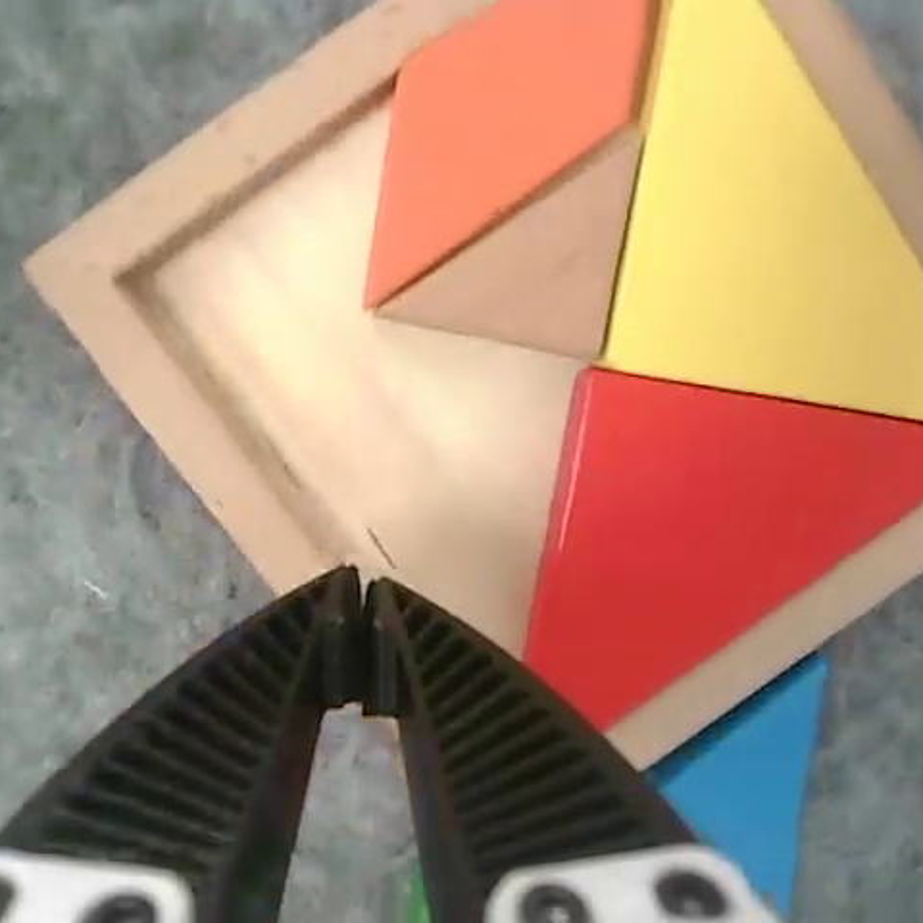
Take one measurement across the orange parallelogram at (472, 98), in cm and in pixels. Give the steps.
Actual size ≈ 2.7 cm
Edge pixels: (431, 43), (539, 188)
Apparent size = √((539 − 431)² + (188 − 43)²) = 181 px
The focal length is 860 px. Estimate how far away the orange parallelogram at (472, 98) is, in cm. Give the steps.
Distance from the camera = focal length × actual size / apparent size = 860 × 2.7 / 181 = 12.8 cm
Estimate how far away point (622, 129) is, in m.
0.13
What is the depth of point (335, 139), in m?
0.14
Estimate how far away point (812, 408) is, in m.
0.14
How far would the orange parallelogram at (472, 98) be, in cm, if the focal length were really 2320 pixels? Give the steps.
Distance from the camera = focal length × actual size / apparent size = 2320 × 2.7 / 181 = 34.6 cm
